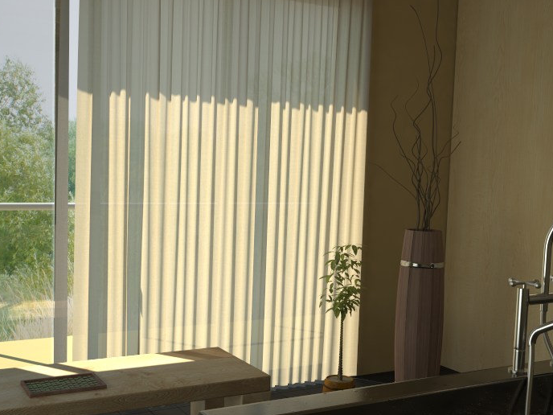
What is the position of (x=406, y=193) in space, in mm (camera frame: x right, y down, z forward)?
(811, -87, 4529)

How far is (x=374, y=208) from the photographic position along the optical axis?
4.41m

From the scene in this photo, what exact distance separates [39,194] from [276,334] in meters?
1.52

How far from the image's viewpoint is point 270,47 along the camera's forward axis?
392 centimetres

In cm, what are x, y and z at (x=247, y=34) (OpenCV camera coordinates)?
(-16, -93, 384)

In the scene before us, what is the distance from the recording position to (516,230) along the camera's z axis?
4224mm

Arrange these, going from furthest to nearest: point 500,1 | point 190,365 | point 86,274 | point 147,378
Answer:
point 500,1, point 86,274, point 190,365, point 147,378

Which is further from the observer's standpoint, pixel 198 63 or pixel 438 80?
pixel 438 80

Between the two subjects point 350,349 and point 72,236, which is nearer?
point 72,236

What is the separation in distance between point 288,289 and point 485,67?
1813mm

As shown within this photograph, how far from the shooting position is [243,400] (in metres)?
2.93

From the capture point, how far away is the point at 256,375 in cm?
299

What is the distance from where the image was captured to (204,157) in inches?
148

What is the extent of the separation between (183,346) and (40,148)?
50.0 inches

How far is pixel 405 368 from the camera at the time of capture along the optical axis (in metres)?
3.66

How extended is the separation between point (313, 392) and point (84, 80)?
212cm

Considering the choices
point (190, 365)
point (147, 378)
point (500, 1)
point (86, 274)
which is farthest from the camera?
point (500, 1)

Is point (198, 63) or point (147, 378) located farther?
point (198, 63)

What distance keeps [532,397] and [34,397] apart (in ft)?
5.64

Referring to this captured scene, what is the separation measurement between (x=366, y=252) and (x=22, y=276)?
2030mm

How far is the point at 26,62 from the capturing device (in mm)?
3475

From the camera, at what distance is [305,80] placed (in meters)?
4.06

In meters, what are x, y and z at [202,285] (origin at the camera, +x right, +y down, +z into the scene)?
(-0.40, 0.42, 3.80)
